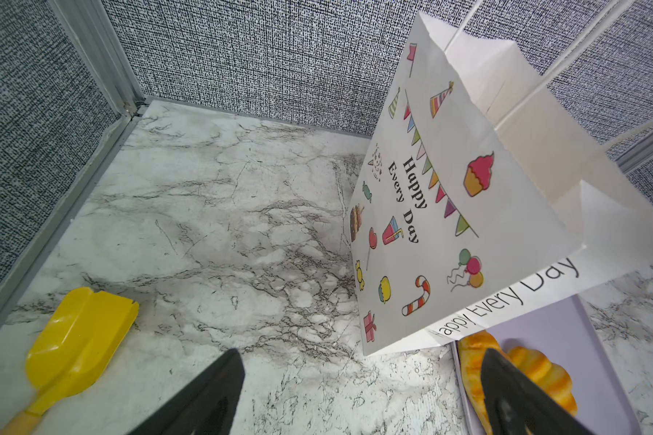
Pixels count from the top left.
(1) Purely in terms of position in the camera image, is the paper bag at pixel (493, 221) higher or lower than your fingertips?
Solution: Higher.
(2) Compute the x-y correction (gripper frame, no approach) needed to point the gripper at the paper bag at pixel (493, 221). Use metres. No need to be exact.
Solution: Right 0.08 m and up 0.03 m.
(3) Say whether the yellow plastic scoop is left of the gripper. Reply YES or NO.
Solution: YES.
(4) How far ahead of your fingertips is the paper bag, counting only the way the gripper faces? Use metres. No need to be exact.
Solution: 0.06 m.
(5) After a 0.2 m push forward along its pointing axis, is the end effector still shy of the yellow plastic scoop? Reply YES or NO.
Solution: NO.
